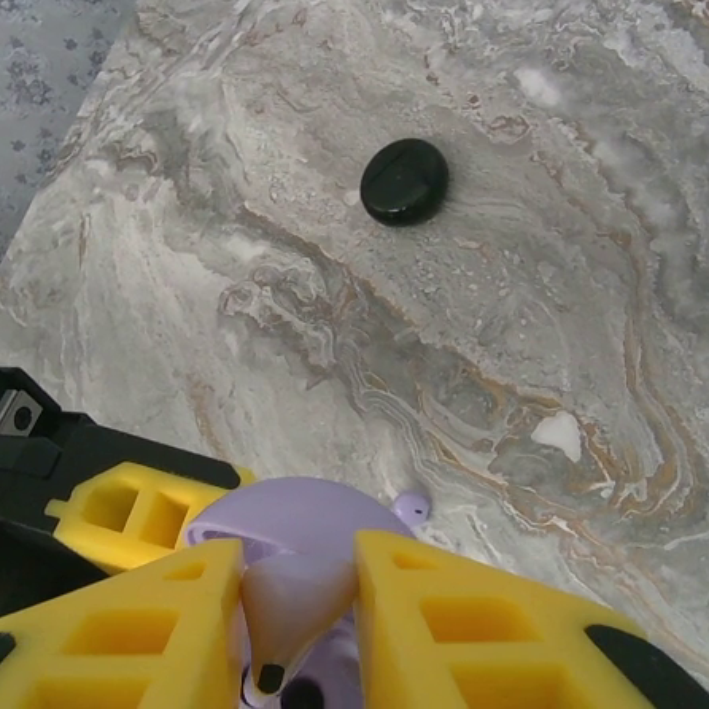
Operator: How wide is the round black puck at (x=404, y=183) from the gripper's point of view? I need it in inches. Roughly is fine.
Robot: 2 in.
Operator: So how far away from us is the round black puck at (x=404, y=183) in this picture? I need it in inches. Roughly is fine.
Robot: 13 in.
